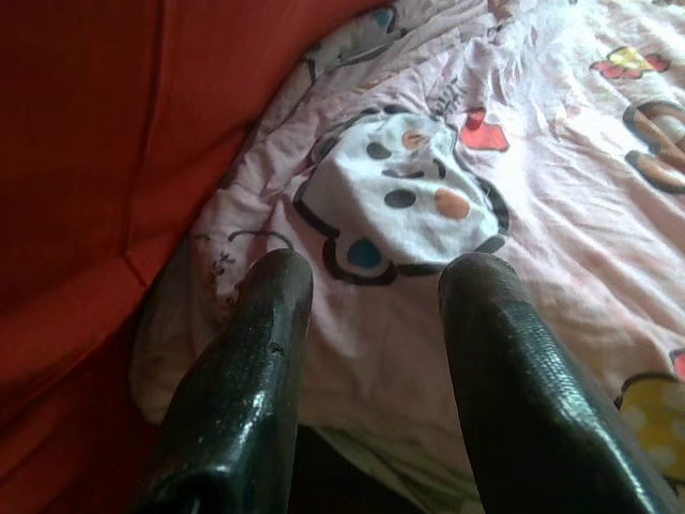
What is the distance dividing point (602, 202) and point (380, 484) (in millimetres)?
331

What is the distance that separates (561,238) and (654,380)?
0.410 feet

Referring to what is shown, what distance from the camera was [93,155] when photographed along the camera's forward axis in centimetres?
21.6

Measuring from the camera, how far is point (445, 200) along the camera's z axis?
33.7cm

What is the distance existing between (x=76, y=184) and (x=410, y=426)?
0.25 metres

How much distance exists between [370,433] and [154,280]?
0.23m

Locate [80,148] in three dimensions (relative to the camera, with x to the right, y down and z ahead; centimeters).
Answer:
(-12.3, -5.2, 20.3)

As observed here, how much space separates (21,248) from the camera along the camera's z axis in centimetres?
21.2

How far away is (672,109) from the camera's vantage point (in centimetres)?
47.6

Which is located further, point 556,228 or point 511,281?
point 556,228

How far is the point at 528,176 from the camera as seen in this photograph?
0.39m

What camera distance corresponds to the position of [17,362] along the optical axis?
24.5 centimetres

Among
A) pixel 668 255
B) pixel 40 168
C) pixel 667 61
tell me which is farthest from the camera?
pixel 667 61

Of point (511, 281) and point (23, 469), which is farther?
point (23, 469)

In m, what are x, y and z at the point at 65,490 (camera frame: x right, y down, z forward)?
(-0.242, 0.206, 0.378)

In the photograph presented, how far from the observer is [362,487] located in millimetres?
438

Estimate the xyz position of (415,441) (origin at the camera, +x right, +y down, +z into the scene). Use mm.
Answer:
(52, 129, 298)

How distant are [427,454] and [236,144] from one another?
1.125 ft

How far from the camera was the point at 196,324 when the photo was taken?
37.8 cm

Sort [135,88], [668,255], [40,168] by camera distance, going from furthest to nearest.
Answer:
[668,255] → [135,88] → [40,168]

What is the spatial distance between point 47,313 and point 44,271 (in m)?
0.04

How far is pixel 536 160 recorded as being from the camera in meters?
0.41

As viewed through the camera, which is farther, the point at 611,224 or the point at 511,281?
the point at 611,224
